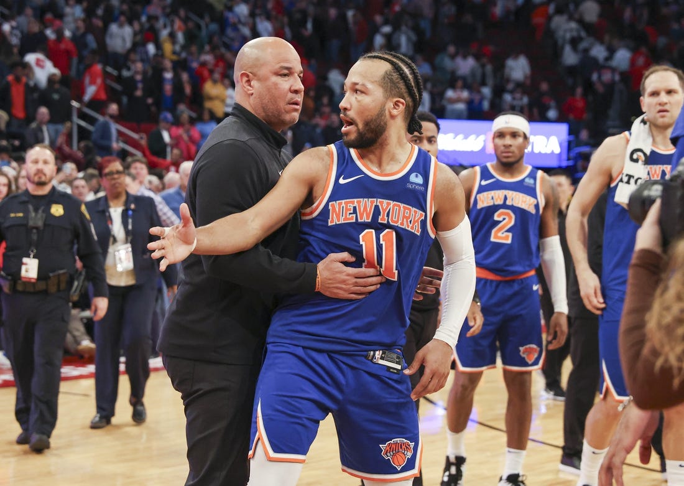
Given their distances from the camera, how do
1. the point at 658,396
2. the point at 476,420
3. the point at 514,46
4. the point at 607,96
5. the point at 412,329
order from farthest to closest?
the point at 514,46
the point at 607,96
the point at 476,420
the point at 412,329
the point at 658,396

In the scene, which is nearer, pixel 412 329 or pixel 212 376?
pixel 212 376

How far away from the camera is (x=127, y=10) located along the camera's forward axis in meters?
16.9

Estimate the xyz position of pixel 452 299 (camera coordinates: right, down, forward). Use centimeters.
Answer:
(45, 23, 349)

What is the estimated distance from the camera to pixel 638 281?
200cm

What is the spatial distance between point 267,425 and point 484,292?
109 inches

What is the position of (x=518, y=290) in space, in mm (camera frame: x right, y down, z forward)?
(1120, 303, 5426)

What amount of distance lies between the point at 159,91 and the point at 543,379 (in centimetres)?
1003

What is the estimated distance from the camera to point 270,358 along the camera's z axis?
10.3ft

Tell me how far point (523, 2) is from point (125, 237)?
19.8 metres

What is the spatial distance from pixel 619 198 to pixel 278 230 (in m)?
2.07

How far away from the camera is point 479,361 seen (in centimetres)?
536

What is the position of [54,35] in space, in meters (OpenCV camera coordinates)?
(-5.17, -3.72, 15.42)

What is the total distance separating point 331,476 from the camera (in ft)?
18.8

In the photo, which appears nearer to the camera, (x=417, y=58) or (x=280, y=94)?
(x=280, y=94)

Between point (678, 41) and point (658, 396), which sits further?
point (678, 41)

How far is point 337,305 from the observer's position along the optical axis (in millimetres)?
3164

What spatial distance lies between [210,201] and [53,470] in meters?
3.47

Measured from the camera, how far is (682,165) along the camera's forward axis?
6.51 feet

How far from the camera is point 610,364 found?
14.7ft

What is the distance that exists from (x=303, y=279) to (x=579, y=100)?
18.1 m

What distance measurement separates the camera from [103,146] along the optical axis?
14328 mm

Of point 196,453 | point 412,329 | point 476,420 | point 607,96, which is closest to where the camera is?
point 196,453
